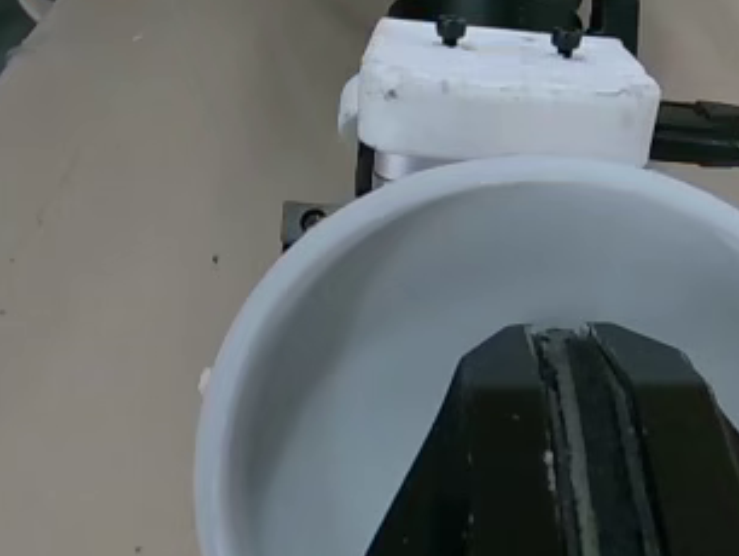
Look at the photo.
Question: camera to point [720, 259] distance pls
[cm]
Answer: 9.3 centimetres

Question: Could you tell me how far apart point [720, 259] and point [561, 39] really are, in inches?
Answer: 2.6 inches

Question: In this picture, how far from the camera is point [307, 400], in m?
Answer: 0.100 metres

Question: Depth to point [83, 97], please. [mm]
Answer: 244 millimetres

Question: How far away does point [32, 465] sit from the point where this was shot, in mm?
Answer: 227 millimetres

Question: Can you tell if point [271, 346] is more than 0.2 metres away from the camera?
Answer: nope

